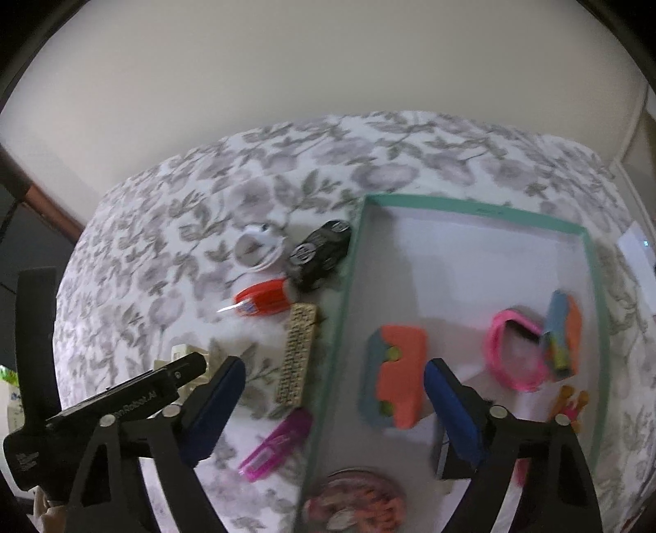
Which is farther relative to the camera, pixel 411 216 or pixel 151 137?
pixel 151 137

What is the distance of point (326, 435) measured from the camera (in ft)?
0.542

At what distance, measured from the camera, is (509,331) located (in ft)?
0.521

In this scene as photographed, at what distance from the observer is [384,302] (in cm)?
19.6

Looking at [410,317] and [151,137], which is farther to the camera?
[151,137]

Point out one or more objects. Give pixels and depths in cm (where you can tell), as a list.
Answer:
- gold rectangular hair clip (295, 354): 18.3 cm
- teal-rimmed tray (472, 207): 18.7 cm
- red glue bottle (264, 301): 20.1 cm
- magenta snap clip (276, 449): 15.9 cm
- black toy car (322, 251): 20.1 cm
- multicoloured block (563, 334)

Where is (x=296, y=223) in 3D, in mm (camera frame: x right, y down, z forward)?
(-37, -66, 250)

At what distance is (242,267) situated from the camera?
0.739ft

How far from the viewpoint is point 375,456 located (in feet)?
0.495

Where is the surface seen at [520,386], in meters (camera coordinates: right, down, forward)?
(0.134, 0.069, 0.133)

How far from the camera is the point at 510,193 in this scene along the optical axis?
0.209m

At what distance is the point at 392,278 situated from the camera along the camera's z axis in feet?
0.663

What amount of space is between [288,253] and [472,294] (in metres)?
0.162

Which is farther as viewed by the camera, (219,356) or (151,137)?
(151,137)

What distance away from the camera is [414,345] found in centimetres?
15.7

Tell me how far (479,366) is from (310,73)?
41.9 centimetres

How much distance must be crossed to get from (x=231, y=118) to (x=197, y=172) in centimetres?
11.9

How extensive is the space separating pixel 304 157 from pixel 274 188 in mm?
64
